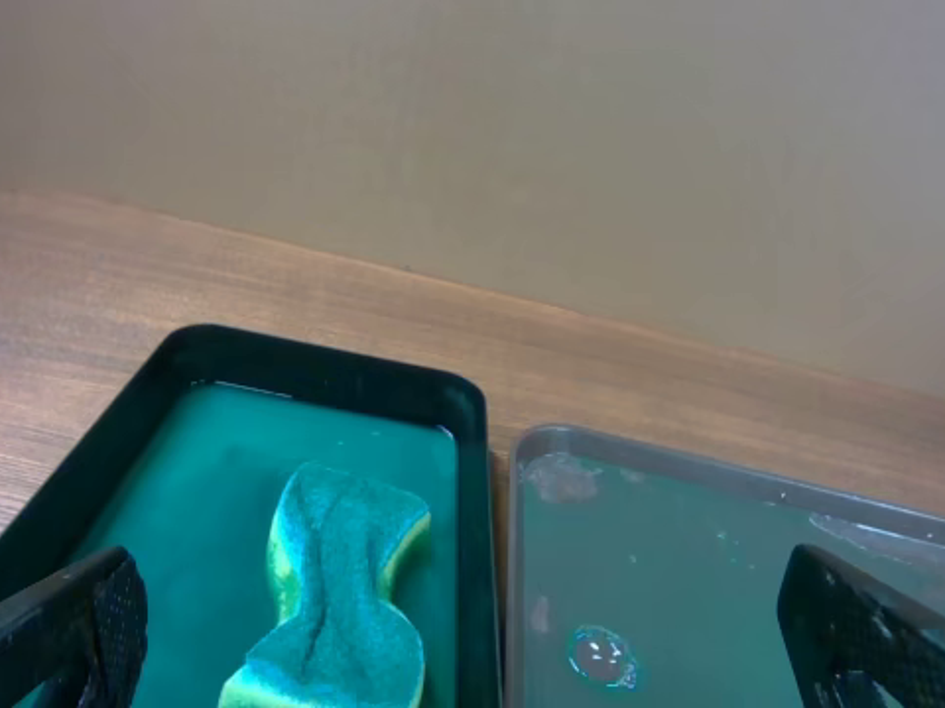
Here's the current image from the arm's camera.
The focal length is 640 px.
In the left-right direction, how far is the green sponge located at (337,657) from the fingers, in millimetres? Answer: left by 45
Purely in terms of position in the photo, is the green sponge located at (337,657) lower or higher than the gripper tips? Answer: lower
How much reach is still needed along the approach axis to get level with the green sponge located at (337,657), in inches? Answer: 3.5
